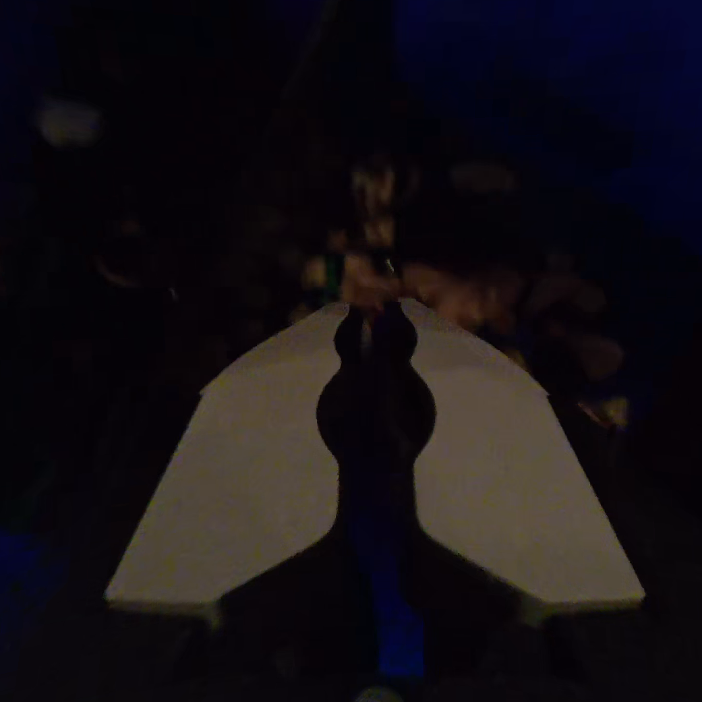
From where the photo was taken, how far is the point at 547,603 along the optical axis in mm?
62

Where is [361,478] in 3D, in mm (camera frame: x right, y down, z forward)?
(4, 41, 177)

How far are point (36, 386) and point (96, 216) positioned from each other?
0.057 m

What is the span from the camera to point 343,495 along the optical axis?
7.7cm

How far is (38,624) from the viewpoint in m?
0.063

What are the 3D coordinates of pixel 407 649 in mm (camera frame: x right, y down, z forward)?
(20, 103, 187)

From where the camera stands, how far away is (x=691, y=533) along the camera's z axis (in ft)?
0.225

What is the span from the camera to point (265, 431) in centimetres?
8.8

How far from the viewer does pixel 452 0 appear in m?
0.104

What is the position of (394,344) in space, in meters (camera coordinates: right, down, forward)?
(0.010, -0.001, 0.120)

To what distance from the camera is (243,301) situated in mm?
163

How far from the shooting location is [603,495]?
0.074m

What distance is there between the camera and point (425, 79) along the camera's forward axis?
141mm
